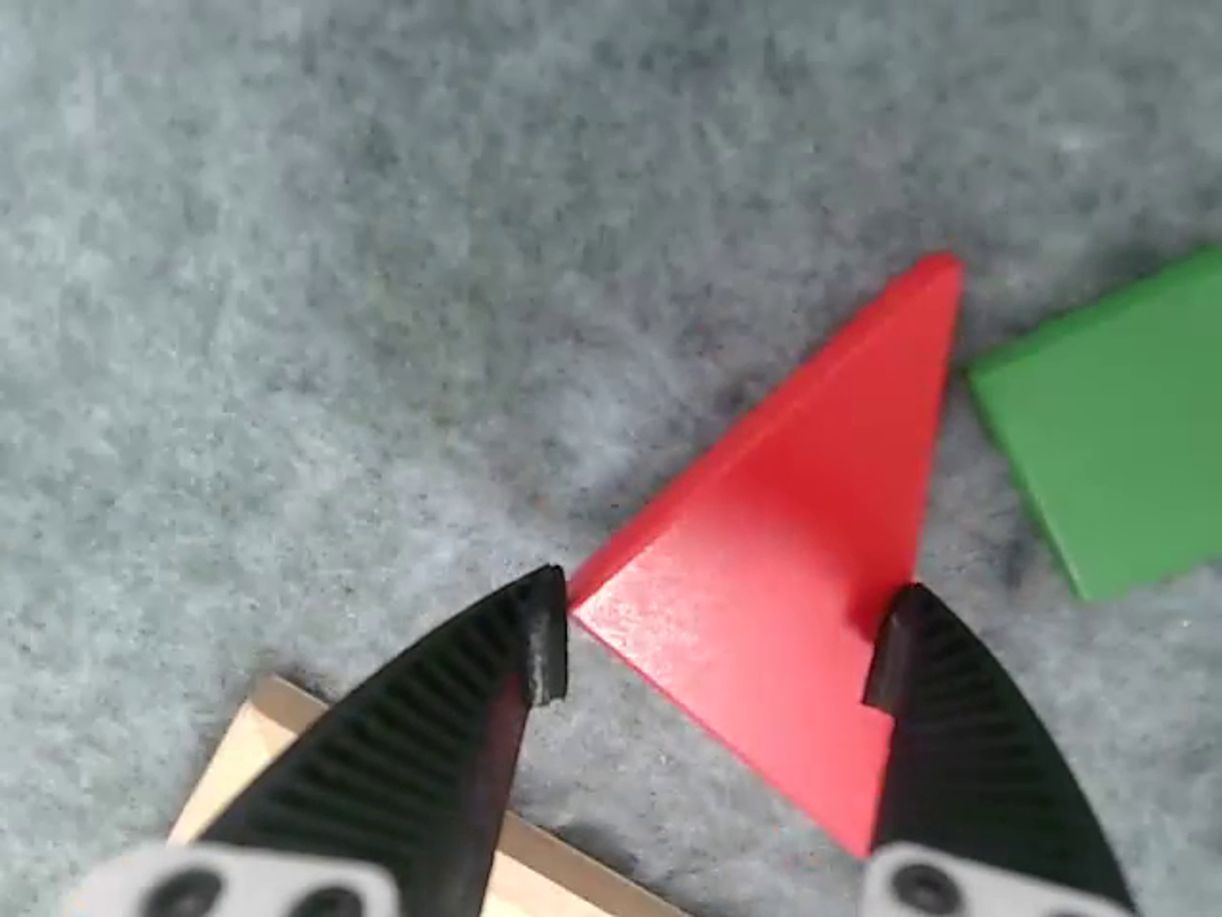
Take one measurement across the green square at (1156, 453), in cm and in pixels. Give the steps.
Physical size ≈ 3.6 cm
Edge pixels: (1089, 306), (1205, 560)
Apparent size = √((1205 − 1089)² + (560 − 306)²) = 279 px
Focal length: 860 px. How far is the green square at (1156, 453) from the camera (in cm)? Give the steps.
Distance from the camera = focal length × physical size ÷ apparent size = 860 × 3.6 ÷ 279 = 11.1 cm
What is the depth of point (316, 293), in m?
0.127
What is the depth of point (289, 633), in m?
0.154
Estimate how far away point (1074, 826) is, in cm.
7.9
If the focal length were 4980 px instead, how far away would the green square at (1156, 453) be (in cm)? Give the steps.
Distance from the camera = focal length × physical size ÷ apparent size = 4980 × 3.6 ÷ 279 = 64.3 cm
